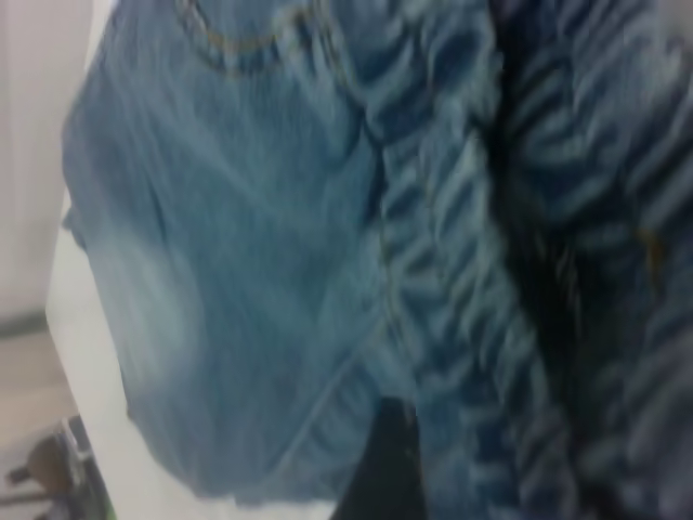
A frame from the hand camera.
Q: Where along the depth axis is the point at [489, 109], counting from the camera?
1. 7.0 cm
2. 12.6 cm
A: 2
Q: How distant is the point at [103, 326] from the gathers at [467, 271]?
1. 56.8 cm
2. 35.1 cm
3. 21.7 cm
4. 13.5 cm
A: 1
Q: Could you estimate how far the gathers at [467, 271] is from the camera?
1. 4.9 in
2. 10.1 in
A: 1
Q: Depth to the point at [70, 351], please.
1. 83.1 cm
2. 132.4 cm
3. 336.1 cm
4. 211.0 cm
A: 1
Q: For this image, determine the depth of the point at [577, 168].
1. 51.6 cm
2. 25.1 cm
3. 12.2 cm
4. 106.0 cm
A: 3
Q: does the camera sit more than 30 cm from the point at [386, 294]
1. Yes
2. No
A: 2
